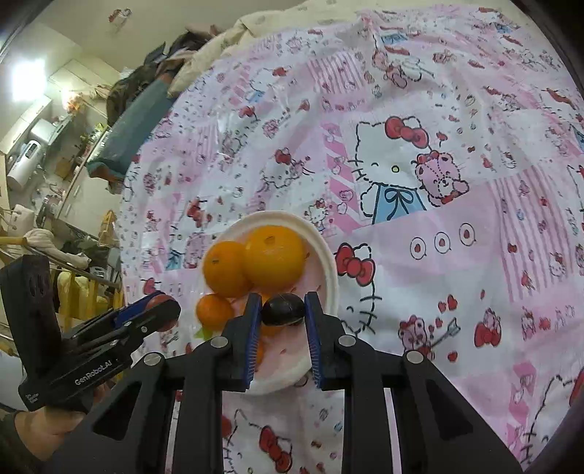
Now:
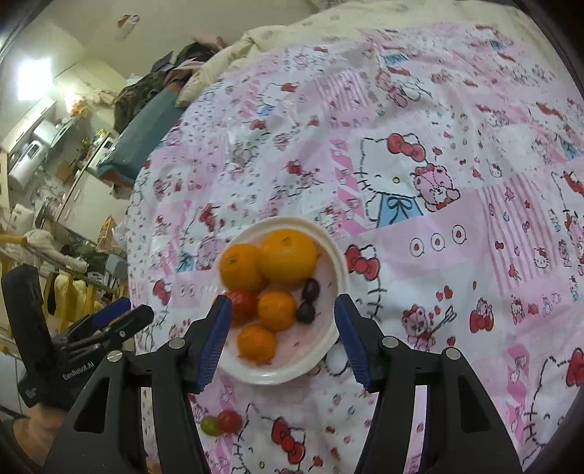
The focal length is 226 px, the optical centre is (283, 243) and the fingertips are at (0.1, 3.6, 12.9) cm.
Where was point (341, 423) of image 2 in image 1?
[327, 438]
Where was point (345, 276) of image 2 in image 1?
[334, 279]
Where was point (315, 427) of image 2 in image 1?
[302, 440]
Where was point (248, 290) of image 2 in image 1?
[231, 292]
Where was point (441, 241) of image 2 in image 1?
[446, 242]
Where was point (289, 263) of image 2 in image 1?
[274, 264]
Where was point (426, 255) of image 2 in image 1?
[428, 257]
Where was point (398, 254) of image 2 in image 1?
[397, 256]
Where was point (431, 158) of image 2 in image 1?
[435, 143]
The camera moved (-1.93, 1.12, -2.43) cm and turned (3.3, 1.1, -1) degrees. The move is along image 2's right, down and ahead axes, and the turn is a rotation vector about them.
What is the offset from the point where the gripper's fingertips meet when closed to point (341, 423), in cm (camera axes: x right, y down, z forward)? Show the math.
In image 1: (327, 438)
Lens distortion: too large to triangulate
Depth ~ 14.7 cm
Right of the camera ~ 5.1 cm
Down from the camera ~ 16.0 cm
From the fingertips = (right, down, depth) - fingertips = (5.1, 16.0, 14.7) - (0.1, 3.6, 12.9) = (5.0, 12.4, 1.8) cm
Between the fingers? no
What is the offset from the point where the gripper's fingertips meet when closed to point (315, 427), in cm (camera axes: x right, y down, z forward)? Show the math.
In image 1: (302, 440)
Lens distortion: too large to triangulate
Depth ~ 15.8 cm
Right of the camera ~ 3.1 cm
Down from the camera ~ 17.4 cm
From the fingertips = (right, down, depth) - fingertips = (3.1, 17.4, 15.8) - (0.1, 3.6, 12.9) = (3.0, 13.8, 2.9) cm
Between the fingers? no
